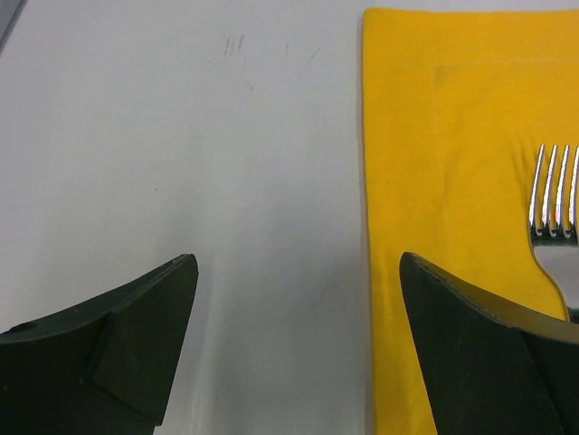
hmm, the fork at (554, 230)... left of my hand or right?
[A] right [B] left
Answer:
A
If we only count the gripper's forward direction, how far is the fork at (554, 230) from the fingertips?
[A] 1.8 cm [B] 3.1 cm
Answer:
B
